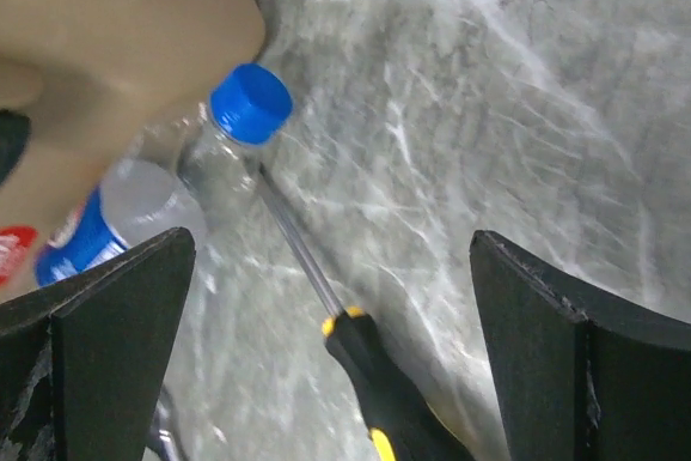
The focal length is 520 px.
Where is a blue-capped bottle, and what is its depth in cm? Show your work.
Location: (147, 199)
Opposite edges: (139, 157), (205, 239)
Size in pixels = √((205 - 139)² + (239 - 157)²) = 105 px
Physical size ≈ 5.4 cm
Depth = focal length × physical size / size in pixels = 520 × 5.4 / 105 = 26.7 cm
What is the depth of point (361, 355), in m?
0.185
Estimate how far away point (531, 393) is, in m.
0.100
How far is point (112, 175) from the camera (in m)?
0.242
